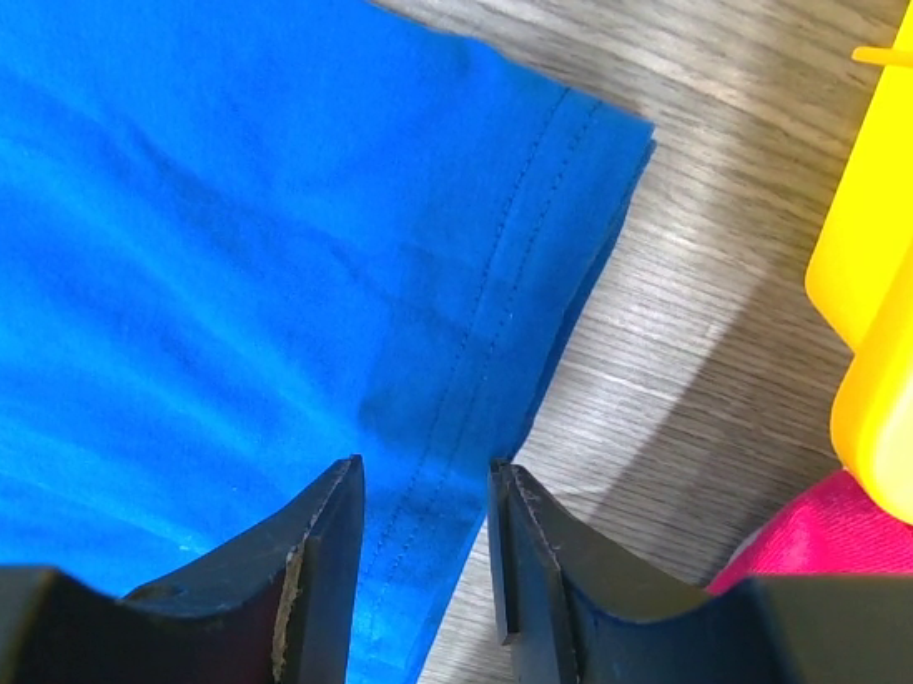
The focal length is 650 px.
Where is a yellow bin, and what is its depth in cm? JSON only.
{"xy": [893, 433], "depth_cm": 9.3}
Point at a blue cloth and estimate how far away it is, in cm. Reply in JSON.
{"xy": [235, 245], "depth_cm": 14.5}
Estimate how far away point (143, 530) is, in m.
0.188
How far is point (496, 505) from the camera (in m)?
0.145
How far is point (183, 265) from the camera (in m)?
0.148
